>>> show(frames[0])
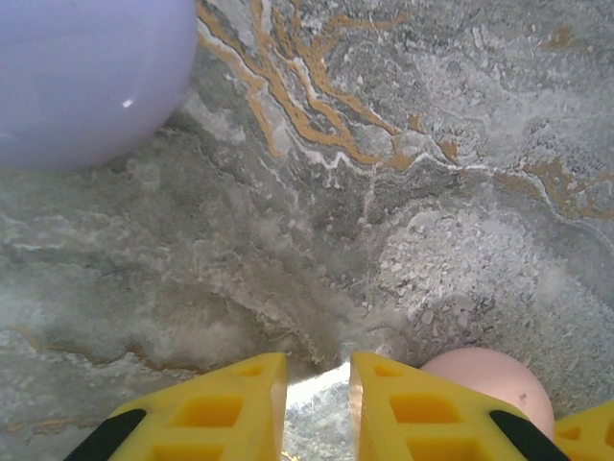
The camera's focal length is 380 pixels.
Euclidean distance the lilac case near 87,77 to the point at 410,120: 7.0 cm
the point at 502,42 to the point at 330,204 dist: 6.5 cm
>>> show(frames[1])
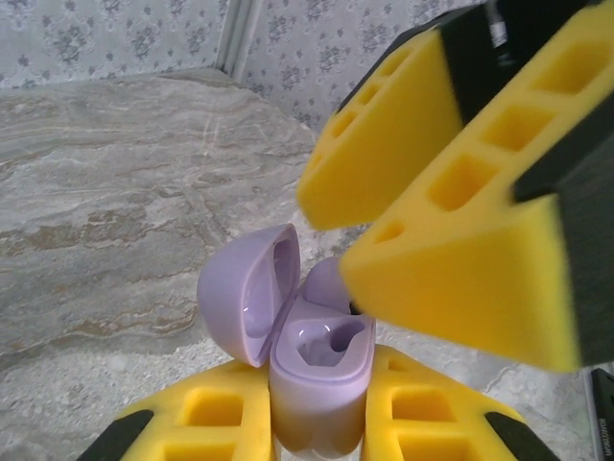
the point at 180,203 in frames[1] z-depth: 38.9 cm
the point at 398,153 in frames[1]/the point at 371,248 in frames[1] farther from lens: The point at 398,153 in frames[1]
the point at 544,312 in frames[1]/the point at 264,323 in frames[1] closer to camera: The point at 544,312 in frames[1]
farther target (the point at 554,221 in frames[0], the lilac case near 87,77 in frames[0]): The point at 554,221 in frames[0]
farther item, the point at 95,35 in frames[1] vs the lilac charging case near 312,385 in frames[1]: The point at 95,35 in frames[1]
